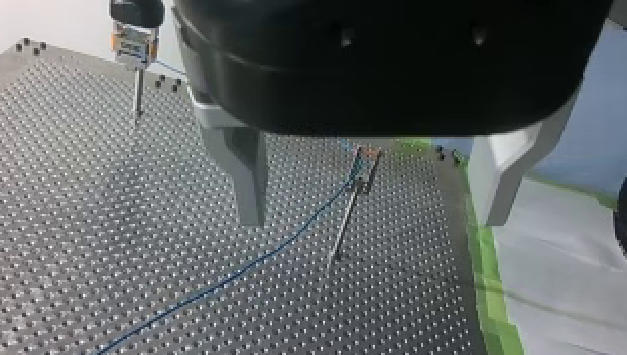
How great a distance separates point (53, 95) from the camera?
97.5 centimetres

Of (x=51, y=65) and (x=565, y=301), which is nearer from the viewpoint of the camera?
(x=565, y=301)

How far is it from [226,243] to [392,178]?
34.9cm

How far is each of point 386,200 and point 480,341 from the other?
28.6 centimetres

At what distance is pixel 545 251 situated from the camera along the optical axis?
0.967 m

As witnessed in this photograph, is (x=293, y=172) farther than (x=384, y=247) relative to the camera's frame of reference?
Yes

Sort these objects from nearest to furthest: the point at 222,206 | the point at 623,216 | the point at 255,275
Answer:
1. the point at 255,275
2. the point at 222,206
3. the point at 623,216

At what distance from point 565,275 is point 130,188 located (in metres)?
0.655

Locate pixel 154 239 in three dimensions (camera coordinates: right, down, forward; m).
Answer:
(-0.195, 0.075, 0.752)

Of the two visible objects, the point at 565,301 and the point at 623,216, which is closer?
the point at 565,301

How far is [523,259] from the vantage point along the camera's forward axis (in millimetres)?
924

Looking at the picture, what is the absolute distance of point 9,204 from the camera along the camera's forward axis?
73.9 centimetres

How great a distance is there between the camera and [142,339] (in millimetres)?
621

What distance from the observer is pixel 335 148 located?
105.7 centimetres

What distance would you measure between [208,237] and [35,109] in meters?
0.362

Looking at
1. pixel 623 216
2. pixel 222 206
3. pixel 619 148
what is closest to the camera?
pixel 222 206

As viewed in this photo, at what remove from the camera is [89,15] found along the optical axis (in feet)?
5.062

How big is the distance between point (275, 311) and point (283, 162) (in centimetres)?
33.0

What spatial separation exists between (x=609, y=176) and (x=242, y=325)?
92.3cm

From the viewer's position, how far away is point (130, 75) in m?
1.094

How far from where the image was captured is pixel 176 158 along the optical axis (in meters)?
0.910

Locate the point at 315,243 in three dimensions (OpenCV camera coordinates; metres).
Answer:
(0.003, 0.088, 0.822)

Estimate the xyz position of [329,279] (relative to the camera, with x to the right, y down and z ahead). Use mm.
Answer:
(20, 128, 768)
